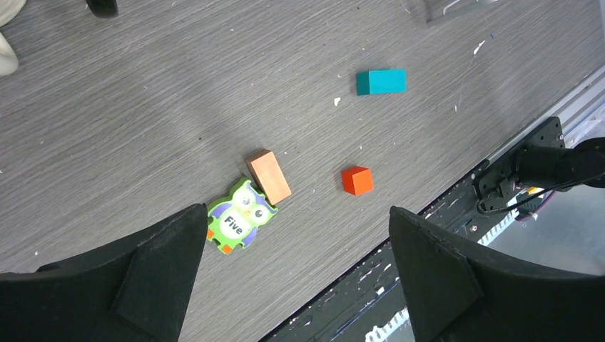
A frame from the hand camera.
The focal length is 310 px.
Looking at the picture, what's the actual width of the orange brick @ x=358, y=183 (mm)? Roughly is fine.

32 millimetres

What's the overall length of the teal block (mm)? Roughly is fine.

56 millimetres

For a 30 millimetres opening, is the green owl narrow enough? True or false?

false

